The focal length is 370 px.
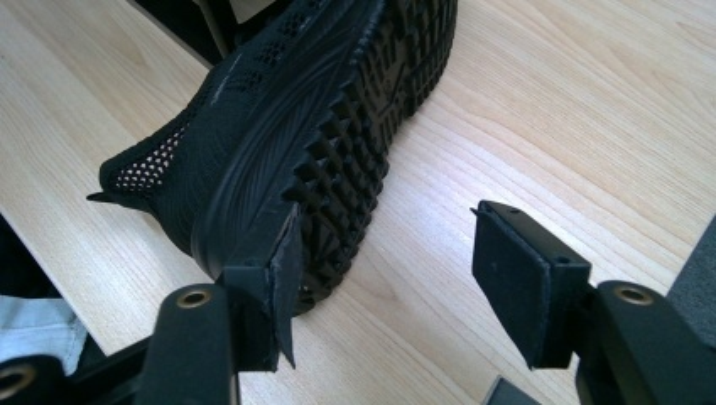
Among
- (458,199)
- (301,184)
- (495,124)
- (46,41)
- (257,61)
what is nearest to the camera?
(301,184)

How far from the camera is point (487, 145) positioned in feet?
0.740

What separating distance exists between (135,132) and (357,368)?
0.197 metres

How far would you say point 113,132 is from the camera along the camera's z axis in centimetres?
23.3

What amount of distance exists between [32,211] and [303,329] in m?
0.174

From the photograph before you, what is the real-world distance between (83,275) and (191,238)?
0.338 feet

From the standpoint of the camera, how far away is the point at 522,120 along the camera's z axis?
23.3cm

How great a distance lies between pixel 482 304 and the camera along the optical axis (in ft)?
0.618

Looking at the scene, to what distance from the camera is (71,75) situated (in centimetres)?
25.4

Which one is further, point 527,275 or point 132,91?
point 132,91

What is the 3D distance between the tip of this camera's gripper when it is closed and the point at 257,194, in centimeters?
4.7

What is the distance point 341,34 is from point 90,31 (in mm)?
235

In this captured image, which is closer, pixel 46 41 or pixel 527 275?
pixel 527 275

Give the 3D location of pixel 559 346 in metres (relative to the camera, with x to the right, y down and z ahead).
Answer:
(0.041, 0.029, 0.074)

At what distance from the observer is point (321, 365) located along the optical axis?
178 millimetres

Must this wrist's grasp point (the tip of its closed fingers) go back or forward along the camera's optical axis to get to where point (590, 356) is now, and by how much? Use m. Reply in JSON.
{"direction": "back", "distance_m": 0.045}

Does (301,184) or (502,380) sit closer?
(301,184)

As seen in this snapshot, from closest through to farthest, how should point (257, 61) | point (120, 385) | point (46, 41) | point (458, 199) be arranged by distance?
point (120, 385) → point (257, 61) → point (458, 199) → point (46, 41)

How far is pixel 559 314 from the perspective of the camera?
7.2 centimetres

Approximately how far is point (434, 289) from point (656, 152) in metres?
0.164

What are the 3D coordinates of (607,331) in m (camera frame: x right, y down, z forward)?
(0.042, 0.022, 0.061)

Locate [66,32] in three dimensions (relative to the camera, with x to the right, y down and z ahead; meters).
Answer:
(-0.215, -0.126, 0.270)

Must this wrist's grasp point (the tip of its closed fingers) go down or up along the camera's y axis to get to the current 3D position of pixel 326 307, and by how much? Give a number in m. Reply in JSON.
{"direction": "down", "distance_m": 0.048}

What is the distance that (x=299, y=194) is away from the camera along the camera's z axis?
0.130 m

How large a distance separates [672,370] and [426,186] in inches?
6.63

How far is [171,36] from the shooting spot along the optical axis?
0.268 m

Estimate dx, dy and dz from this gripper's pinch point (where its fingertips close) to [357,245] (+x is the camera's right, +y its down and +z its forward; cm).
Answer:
(-0.9, 1.6, 8.0)
